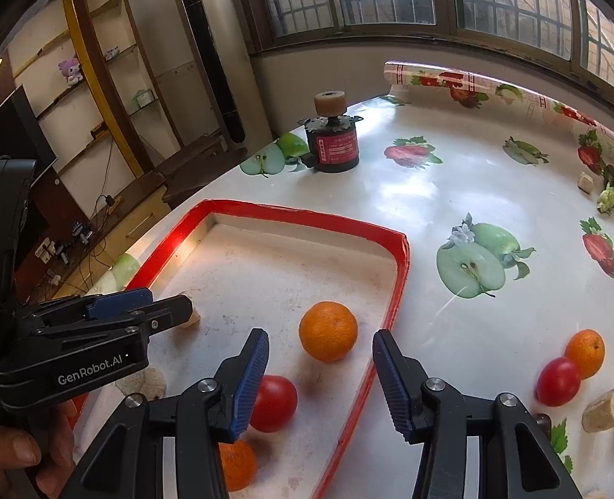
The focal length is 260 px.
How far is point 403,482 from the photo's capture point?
9.2cm

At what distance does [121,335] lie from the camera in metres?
0.086

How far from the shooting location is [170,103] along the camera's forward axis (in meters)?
1.527

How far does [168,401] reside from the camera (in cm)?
6.7

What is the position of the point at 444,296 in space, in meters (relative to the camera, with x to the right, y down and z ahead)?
(0.097, 0.033, 0.164)

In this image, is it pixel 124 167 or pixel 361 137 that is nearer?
pixel 361 137

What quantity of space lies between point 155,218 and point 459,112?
1.701m

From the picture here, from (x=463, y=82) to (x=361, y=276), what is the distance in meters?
0.368

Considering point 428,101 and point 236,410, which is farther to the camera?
point 428,101

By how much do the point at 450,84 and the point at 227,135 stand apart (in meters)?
1.767

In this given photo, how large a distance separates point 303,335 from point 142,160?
6.569 feet

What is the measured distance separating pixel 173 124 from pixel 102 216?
2.667 ft

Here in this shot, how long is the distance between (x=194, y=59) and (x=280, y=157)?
67.87 inches

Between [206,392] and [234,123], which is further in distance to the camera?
[234,123]

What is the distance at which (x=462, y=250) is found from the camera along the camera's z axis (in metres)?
0.186

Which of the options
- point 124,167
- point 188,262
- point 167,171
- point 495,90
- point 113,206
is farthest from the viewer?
point 124,167

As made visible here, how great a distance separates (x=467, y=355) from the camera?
0.133m

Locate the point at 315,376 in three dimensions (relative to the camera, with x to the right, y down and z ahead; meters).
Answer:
(0.005, 0.077, 0.146)

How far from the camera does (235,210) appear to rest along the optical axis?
240 mm

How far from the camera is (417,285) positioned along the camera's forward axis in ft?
0.577

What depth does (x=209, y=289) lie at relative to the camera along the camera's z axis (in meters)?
0.207

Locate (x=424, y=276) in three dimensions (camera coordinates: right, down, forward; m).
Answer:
(0.087, 0.019, 0.179)

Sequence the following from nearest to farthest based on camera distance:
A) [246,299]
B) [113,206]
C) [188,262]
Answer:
1. [246,299]
2. [188,262]
3. [113,206]
